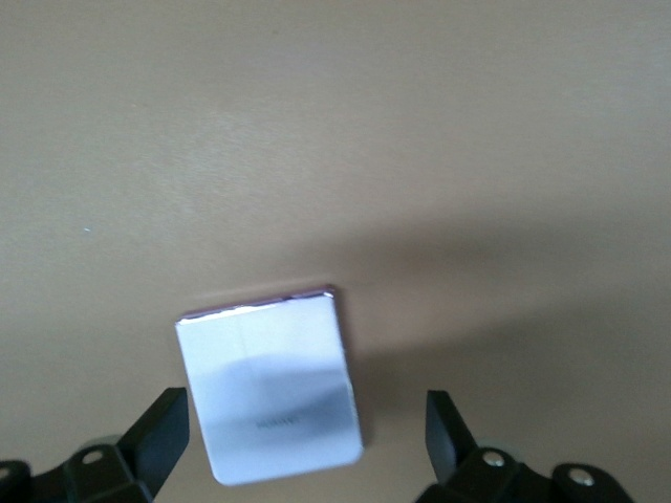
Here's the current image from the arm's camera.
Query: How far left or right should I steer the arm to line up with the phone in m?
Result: 0.022 left
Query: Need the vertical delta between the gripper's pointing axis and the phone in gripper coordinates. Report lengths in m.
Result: 0.006 up
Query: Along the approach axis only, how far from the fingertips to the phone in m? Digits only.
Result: 0.024
